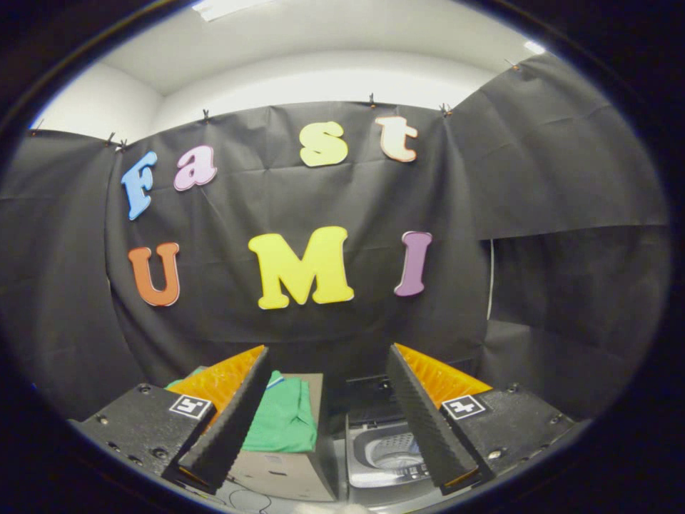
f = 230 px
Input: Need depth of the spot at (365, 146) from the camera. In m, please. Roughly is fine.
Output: 0.83 m
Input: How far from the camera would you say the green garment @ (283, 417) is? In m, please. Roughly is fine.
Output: 0.32 m
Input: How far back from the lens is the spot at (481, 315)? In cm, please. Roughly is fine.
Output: 82 cm
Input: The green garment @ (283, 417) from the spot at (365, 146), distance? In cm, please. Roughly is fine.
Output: 103 cm
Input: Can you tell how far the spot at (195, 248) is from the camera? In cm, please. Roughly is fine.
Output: 76 cm
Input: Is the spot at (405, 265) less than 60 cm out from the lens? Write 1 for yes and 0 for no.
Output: 0
